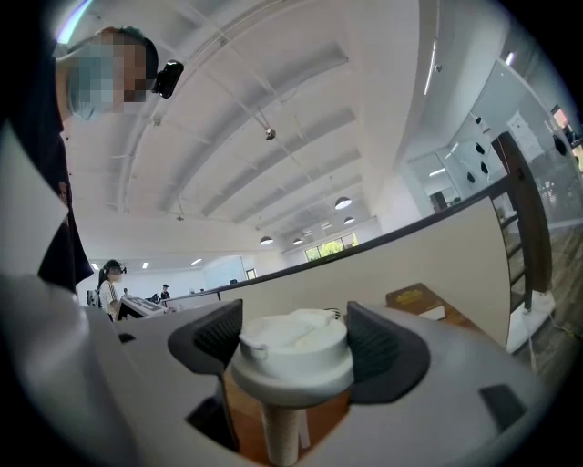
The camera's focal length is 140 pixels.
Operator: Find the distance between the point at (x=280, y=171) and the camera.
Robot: It's about 3.84 m away.
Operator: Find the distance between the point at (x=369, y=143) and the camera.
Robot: It's about 2.71 m away.
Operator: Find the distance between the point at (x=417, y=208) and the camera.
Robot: It's about 2.30 m away.
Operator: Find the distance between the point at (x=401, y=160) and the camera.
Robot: It's about 2.05 m away.
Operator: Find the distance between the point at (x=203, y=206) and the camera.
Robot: It's about 4.11 m away.
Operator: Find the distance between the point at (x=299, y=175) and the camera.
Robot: It's about 4.23 m away.
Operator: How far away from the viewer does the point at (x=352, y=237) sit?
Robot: 5.53 m or so.
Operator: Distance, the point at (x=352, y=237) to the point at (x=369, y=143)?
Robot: Straight line: 3.71 m.
